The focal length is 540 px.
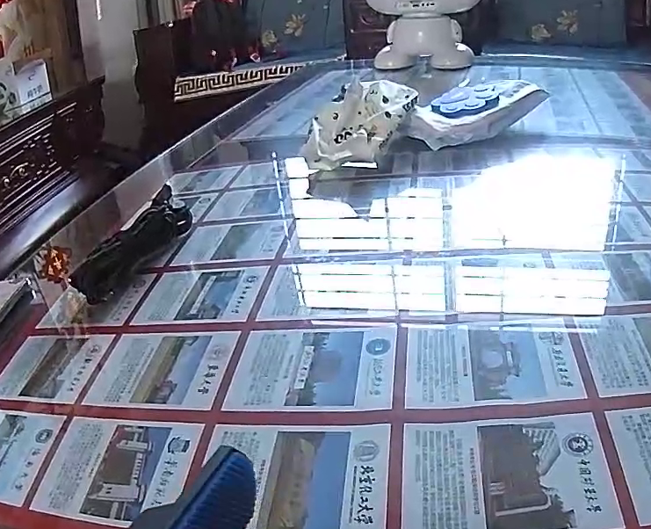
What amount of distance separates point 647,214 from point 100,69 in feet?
7.988

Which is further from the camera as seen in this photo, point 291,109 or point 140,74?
point 140,74

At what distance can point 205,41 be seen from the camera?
1941 mm

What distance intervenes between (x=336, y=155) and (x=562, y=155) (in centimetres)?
25.0

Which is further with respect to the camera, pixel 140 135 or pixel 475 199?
pixel 140 135

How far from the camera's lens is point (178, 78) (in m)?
1.914

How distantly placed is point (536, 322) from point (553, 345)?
0.026 metres

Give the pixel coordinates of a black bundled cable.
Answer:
(133, 249)

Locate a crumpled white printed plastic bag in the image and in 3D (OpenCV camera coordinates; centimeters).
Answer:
[353, 126], at (2.6, -15.0, 57.9)

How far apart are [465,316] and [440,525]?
0.152 meters

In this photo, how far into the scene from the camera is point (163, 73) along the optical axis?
1.930 metres

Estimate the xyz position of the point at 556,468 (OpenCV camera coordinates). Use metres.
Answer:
(0.103, 0.095, 0.220)

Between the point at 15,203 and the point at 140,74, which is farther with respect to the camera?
the point at 140,74

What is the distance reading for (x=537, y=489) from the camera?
214 mm

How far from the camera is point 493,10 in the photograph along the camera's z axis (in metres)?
1.874

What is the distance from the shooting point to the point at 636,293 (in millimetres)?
321

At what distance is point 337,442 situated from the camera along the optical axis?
26.2 centimetres

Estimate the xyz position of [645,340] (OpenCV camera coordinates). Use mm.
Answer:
(189, 45, 280)

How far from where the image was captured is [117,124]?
211.9 cm
